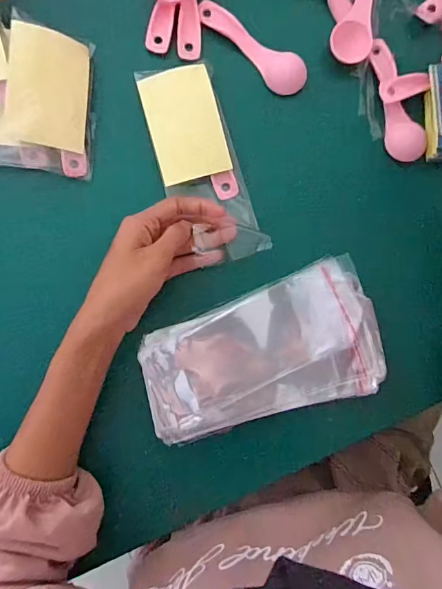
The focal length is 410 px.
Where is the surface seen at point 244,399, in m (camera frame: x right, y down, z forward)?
(0.020, 0.090, 0.348)

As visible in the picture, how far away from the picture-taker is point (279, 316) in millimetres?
354

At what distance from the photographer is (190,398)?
1.119 feet

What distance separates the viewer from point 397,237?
372 millimetres

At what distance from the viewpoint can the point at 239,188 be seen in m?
0.356

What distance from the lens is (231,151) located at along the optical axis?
35.2 cm

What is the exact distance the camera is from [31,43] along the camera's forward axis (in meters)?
0.322

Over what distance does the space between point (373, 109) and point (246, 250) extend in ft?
0.567

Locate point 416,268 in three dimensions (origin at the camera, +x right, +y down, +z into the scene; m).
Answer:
(0.177, -0.024, 0.368)

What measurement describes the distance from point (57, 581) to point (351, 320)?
29.2 cm

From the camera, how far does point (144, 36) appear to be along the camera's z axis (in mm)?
351

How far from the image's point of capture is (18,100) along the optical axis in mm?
322

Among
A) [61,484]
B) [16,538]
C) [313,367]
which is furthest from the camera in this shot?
[313,367]

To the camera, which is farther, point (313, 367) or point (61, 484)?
point (313, 367)

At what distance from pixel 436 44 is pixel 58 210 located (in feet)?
1.215

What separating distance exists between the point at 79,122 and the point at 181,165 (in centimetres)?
9.2

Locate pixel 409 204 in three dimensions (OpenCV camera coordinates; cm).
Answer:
(16.9, -8.1, 36.4)

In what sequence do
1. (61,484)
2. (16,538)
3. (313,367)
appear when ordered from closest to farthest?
(16,538) → (61,484) → (313,367)

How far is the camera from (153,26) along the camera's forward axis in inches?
13.72

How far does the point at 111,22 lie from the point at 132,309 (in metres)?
0.253

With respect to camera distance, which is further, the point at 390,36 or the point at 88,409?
the point at 390,36

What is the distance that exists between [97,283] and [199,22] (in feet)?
0.799
